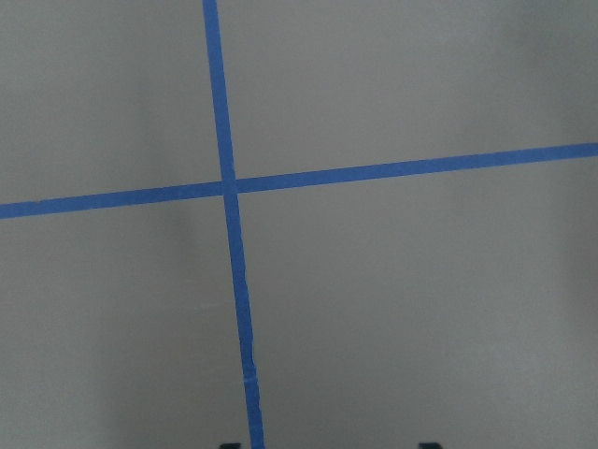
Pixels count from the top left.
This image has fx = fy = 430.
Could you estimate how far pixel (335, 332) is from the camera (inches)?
approximately 12.3 in
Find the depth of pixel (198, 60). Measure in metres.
approximately 0.305 m
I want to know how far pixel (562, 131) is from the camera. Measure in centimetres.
approximately 31.7 cm
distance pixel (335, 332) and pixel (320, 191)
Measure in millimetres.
approximately 102 mm
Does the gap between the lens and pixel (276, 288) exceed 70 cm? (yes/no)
no
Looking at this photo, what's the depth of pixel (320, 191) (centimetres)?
approximately 31.0 cm
